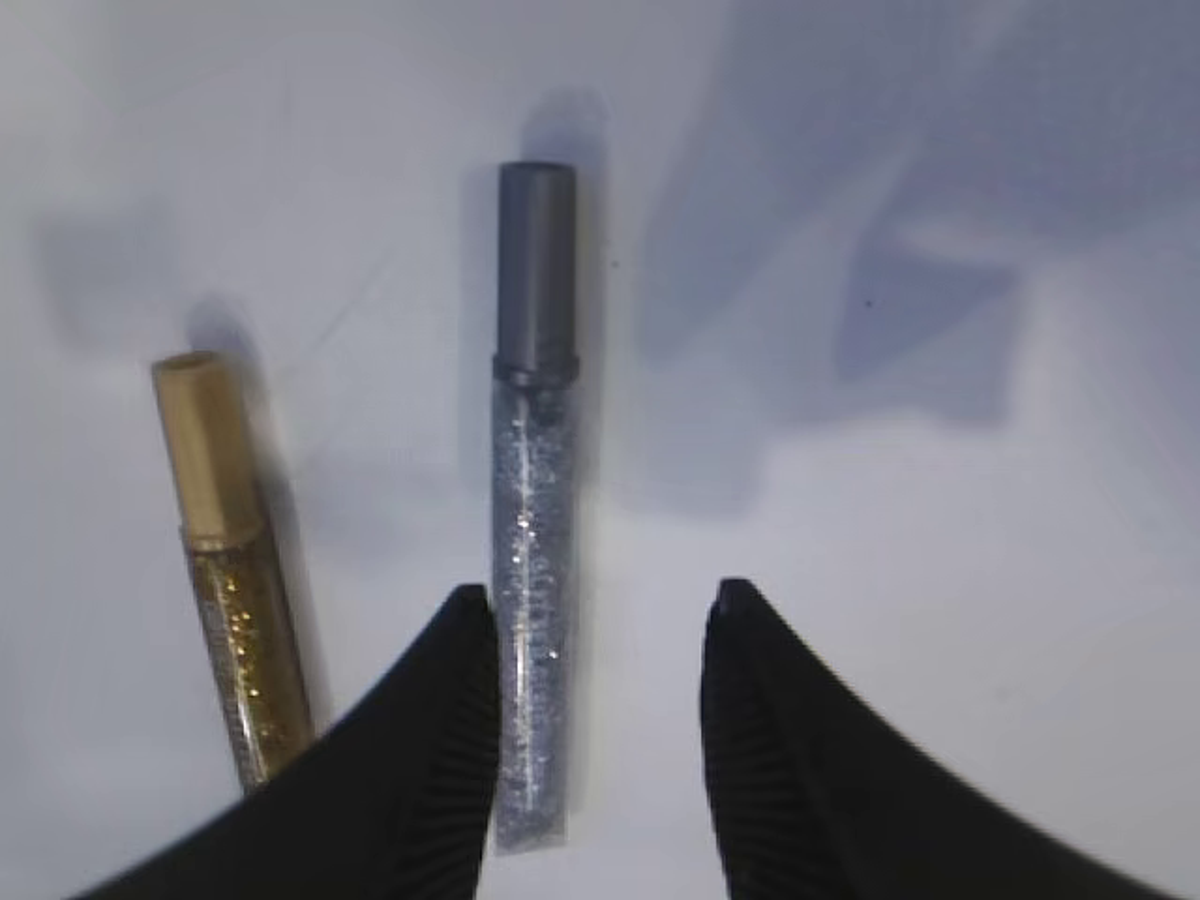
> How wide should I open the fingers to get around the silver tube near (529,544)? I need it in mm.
14 millimeters
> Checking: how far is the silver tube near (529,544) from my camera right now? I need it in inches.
6.2 inches
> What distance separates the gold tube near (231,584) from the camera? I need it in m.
0.165 meters
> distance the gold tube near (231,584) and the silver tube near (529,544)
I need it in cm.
5.5 centimeters
